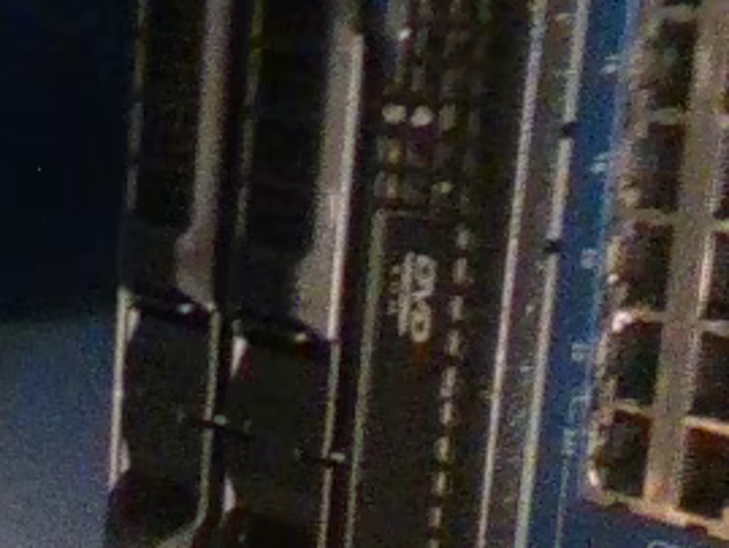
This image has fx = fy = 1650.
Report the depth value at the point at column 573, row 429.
about 254 millimetres
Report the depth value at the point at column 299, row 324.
about 270 millimetres
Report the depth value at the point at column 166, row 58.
about 282 millimetres
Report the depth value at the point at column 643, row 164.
about 244 millimetres
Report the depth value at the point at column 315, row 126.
about 264 millimetres
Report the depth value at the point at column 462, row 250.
about 252 millimetres
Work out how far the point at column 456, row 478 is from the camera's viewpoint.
about 256 millimetres
